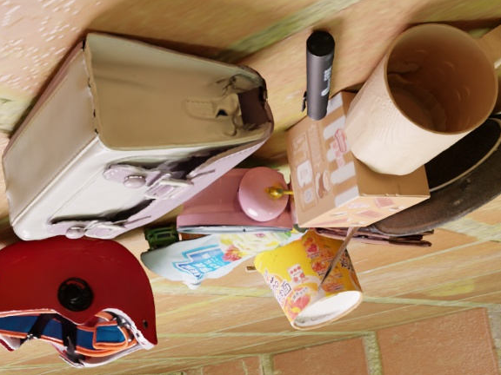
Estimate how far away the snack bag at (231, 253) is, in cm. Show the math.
Opposite edges: (143, 265), (305, 230)
Physical size ≈ 20.6 cm
Size in the image = √((305 − 143)² + (265 − 230)²) = 166 px
Focal length ≈ 800 px
Distance = focal length × physical size ÷ size in the image = 800 × 20.6 ÷ 166 = 99.3 cm
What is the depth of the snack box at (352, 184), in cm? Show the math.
Opposite edges: (287, 163), (423, 164)
Physical size ≈ 11.9 cm
Size in the image = √((423 − 287)² + (164 − 163)²) = 136 px
Distance = focal length × physical size ÷ size in the image = 800 × 11.9 ÷ 136 = 70.0 cm
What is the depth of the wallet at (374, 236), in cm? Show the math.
Opposite edges: (314, 228), (430, 235)
Physical size ≈ 15.3 cm
Size in the image = √((430 − 314)² + (235 − 228)²) = 116 px
Distance = focal length × physical size ÷ size in the image = 800 × 15.3 ÷ 116 = 105.5 cm
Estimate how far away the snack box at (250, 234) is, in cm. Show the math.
Opposite edges: (182, 237), (300, 235)
Physical size ≈ 15.5 cm
Size in the image = √((300 − 182)² + (237 − 235)²) = 118 px
Distance = focal length × physical size ÷ size in the image = 800 × 15.5 ÷ 118 = 105.1 cm
